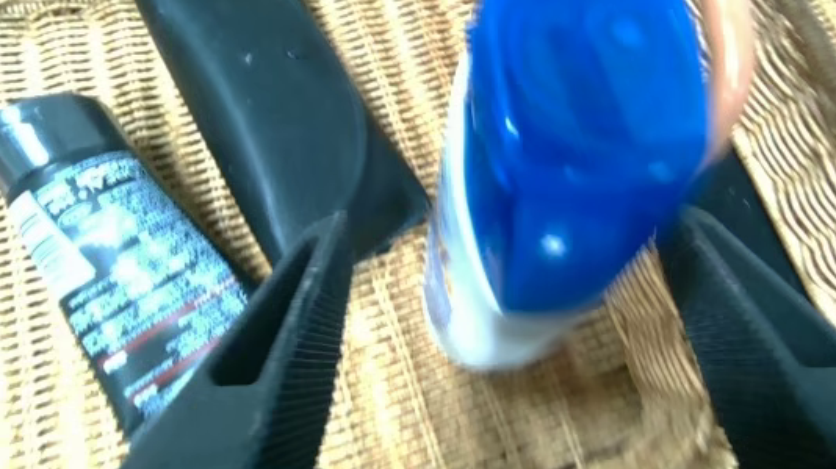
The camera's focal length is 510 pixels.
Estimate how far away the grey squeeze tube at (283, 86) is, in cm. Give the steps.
Real size ≈ 6.6 cm
Endpoints: (202, 132), (337, 56)
Size in pixels = sqrt((337 - 202)^2 + (132 - 56)^2) = 155 px
Depth = focal length * real size / size in pixels = 510 * 6.6 / 155 = 21.7 cm
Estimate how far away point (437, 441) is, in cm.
20.5
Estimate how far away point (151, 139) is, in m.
0.24
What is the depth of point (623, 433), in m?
0.21
